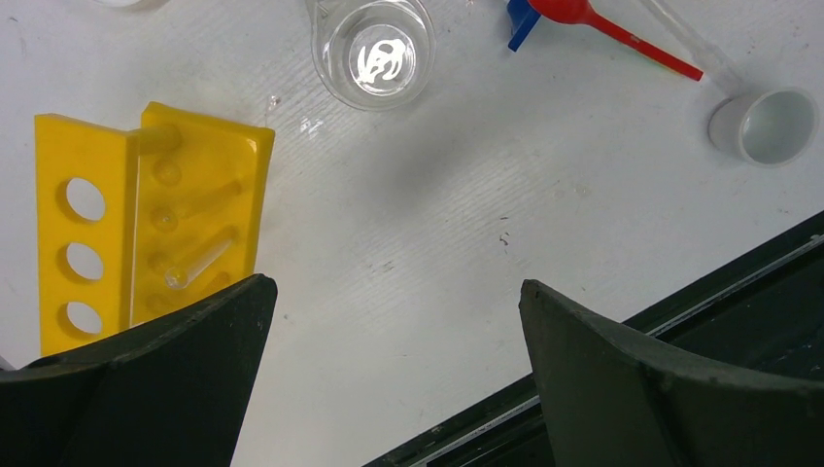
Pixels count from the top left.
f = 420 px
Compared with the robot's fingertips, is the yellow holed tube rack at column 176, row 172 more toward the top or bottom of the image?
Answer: top
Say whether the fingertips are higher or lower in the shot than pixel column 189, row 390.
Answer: higher
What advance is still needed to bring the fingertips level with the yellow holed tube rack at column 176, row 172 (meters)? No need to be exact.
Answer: 0.11m
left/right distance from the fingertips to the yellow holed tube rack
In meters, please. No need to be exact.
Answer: left by 0.14m
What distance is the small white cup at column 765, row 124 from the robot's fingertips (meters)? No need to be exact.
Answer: 0.26m
